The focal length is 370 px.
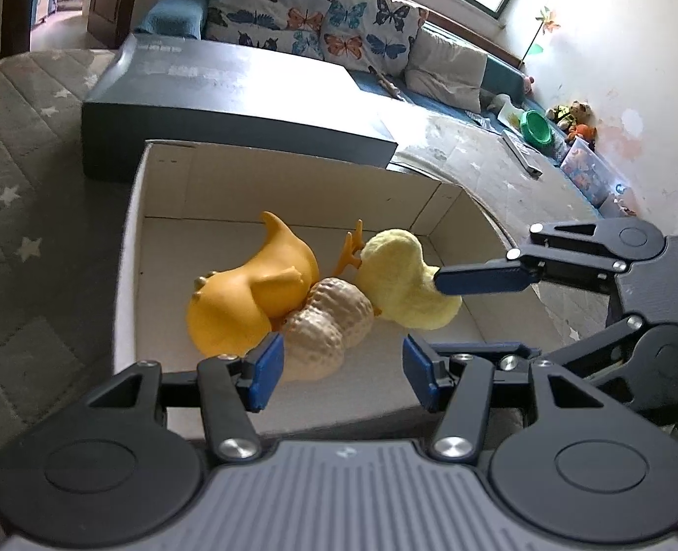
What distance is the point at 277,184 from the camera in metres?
0.265

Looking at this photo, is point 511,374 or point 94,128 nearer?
point 511,374

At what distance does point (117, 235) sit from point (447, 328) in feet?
0.885

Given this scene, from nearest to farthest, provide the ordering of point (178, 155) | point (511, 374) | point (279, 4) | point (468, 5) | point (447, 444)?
1. point (447, 444)
2. point (511, 374)
3. point (178, 155)
4. point (279, 4)
5. point (468, 5)

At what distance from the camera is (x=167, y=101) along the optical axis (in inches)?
9.31

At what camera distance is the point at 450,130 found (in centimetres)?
63.2

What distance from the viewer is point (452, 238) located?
341 mm

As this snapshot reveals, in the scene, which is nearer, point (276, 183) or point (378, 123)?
point (276, 183)

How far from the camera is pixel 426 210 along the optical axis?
1.107 feet

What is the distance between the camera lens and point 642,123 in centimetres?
163.2

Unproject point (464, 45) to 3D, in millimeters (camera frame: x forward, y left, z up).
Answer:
(1894, -796, 1448)

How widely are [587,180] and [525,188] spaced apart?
70.19 inches

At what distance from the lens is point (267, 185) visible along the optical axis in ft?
0.862

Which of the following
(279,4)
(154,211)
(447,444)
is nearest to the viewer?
(447,444)

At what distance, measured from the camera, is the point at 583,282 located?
16.7 cm

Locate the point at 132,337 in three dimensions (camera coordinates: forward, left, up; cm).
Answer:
(17.3, 11.1, -3.5)

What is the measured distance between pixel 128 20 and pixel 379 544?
224.0 cm

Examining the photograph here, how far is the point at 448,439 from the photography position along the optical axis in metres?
0.065

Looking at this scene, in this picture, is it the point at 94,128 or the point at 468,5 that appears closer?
the point at 94,128

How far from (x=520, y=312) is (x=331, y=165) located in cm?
19.0

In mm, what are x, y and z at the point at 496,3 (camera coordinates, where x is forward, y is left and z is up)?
(2420, -1427, 2440)

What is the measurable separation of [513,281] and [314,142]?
0.198m

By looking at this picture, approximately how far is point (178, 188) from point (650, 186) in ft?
8.530
